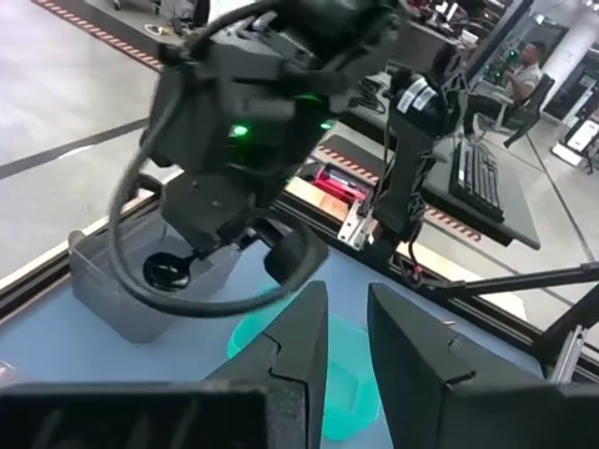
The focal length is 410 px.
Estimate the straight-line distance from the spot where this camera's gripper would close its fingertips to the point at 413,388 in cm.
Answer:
4.0

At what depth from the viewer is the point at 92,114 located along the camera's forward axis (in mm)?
2414

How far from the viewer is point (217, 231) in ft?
0.926

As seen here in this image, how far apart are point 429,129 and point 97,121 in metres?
2.358

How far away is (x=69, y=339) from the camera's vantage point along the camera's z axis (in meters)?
0.443

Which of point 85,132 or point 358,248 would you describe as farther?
point 85,132

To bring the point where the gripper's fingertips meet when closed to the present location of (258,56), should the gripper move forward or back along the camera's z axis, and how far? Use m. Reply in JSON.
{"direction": "forward", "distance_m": 0.117}

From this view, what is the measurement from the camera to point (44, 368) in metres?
0.410

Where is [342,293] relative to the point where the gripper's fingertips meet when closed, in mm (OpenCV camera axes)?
(60, 97, 573)

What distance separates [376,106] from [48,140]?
69.64 inches

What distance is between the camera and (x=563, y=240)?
3604 mm

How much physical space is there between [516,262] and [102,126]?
2.908 metres

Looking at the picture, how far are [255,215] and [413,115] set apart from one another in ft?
0.875

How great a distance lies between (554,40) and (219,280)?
5361 mm

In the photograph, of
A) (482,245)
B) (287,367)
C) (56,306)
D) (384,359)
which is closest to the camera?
(287,367)

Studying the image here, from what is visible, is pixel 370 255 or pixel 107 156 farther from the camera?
pixel 107 156

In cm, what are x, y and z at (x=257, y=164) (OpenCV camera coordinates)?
(-2.9, -4.3, 28.7)

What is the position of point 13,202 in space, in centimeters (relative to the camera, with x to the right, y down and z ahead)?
(-115.9, -8.8, 166.0)

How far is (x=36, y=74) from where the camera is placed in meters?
2.509

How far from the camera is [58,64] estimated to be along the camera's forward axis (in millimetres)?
2706

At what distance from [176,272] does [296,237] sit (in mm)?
118

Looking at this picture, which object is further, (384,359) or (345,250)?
(345,250)

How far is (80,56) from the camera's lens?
9.553ft

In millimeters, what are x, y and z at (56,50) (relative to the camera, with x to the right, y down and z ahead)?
(-1677, -1204, 2833)

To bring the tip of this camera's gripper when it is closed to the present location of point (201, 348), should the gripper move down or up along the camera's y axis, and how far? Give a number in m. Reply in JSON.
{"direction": "down", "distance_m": 0.132}

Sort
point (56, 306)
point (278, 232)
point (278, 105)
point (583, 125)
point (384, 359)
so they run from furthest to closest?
point (583, 125) → point (56, 306) → point (278, 232) → point (278, 105) → point (384, 359)

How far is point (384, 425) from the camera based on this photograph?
1.655ft
